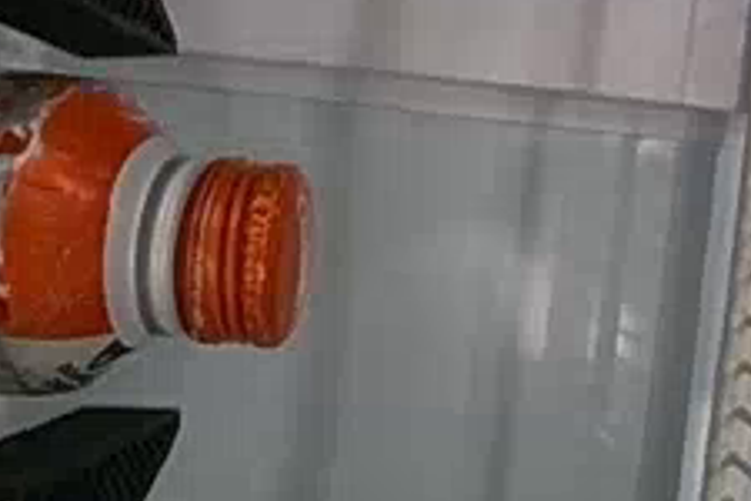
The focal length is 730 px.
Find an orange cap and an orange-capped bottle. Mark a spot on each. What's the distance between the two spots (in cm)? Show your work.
Orange cap: pixel (238, 255), depth ~ 13.5 cm
Orange-capped bottle: pixel (41, 242), depth ~ 12.5 cm
Gap across the image ~ 3.2 cm
Depth gap = 13.5 - 12.5 = 1.0 cm
Total distance = sqrt(gap across the image**2 + depth gap**2) = sqrt(3.2**2 + 1.0**2) = 3.4 cm
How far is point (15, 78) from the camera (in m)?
0.14
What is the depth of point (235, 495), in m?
0.30
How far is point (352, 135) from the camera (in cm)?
29.4
